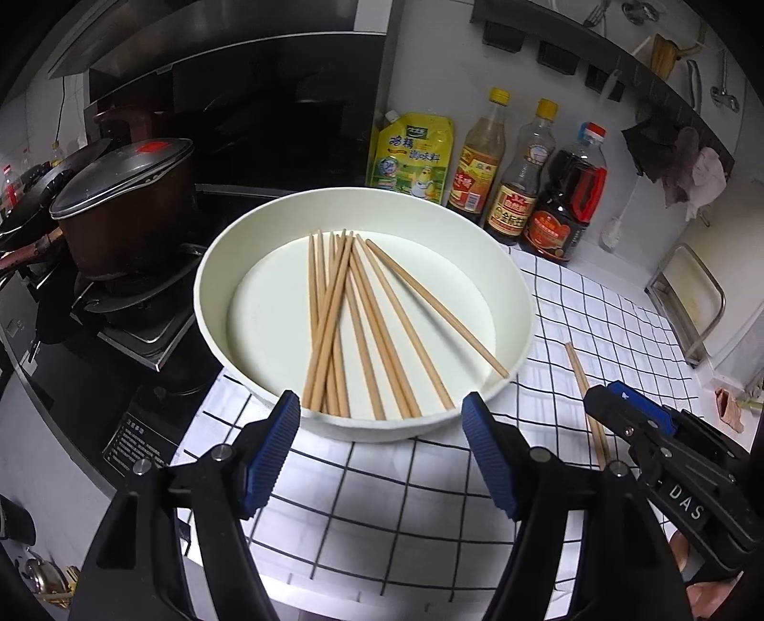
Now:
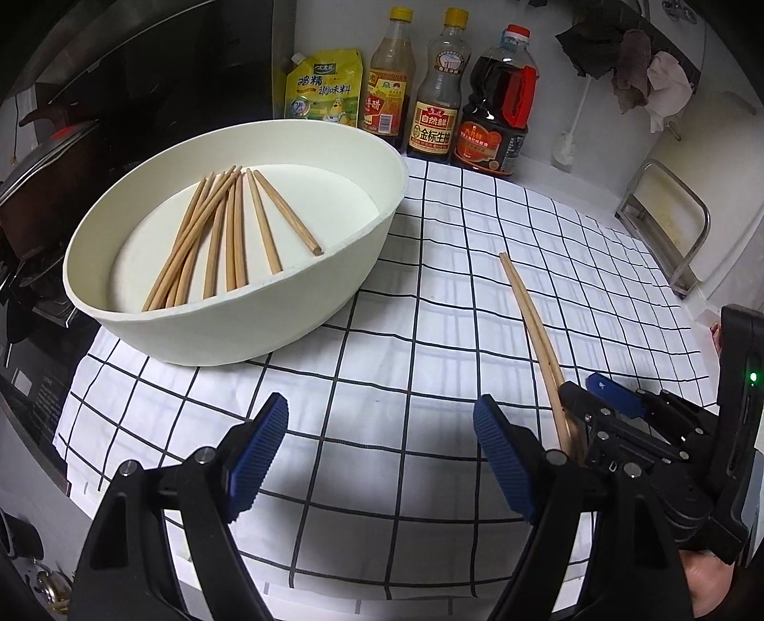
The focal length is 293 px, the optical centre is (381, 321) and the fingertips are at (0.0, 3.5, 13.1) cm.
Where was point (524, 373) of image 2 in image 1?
[582, 442]
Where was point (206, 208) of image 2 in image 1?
[337, 280]
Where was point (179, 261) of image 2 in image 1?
[330, 341]
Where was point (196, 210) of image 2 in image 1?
[321, 277]
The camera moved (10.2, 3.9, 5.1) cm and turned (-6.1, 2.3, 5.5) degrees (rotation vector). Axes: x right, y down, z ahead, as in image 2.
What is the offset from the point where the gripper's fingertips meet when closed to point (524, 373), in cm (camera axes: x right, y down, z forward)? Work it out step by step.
In image 1: (582, 442)
Lens distortion: too large to triangulate
Depth by eye ~ 19.7 cm
Right of the camera ~ 10.7 cm
Down from the camera ~ 3.9 cm
From the fingertips = (right, down, depth) - fingertips = (10.7, 3.9, 19.7) - (0.0, 3.5, 13.1) = (10.7, 0.4, 6.6) cm
Is that point where the fingertips would close? no
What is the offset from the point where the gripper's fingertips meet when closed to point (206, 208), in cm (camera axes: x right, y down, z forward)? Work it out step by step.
In image 1: (337, 280)
Lens distortion: too large to triangulate
Depth by eye ~ 22.0 cm
Right of the camera ~ -16.0 cm
Down from the camera ~ -10.4 cm
From the fingertips = (right, down, depth) - fingertips = (-16.0, -10.4, 22.0) - (0.0, 3.5, 13.1) = (-16.0, -13.9, 8.9) cm
Is that point where the fingertips would close? no
